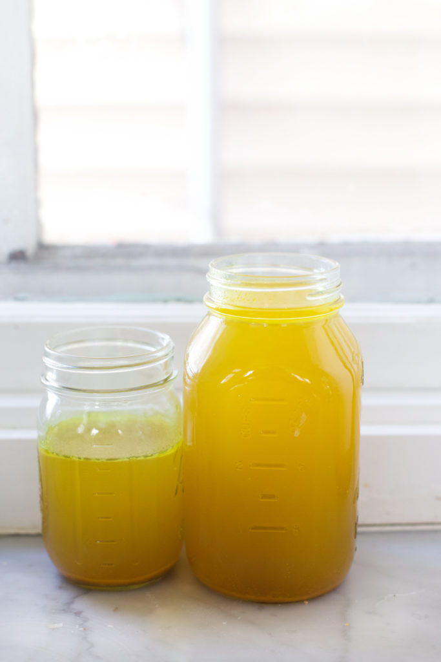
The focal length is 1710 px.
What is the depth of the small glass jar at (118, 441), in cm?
90.5
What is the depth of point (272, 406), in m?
0.887
